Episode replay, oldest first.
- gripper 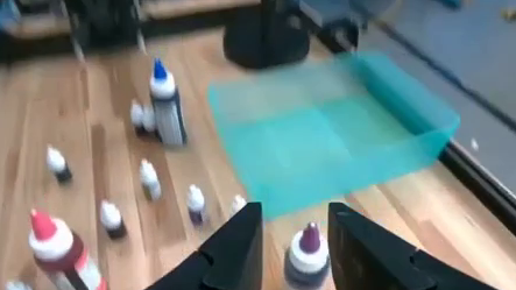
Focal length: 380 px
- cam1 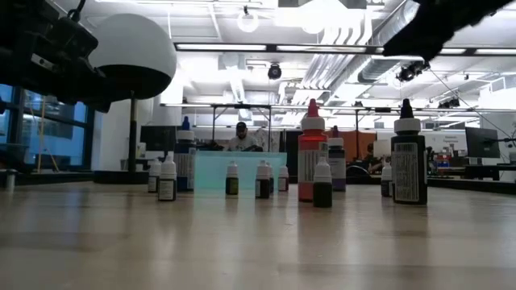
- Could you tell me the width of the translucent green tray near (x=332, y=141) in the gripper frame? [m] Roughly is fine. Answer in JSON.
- {"estimate_m": 0.27}
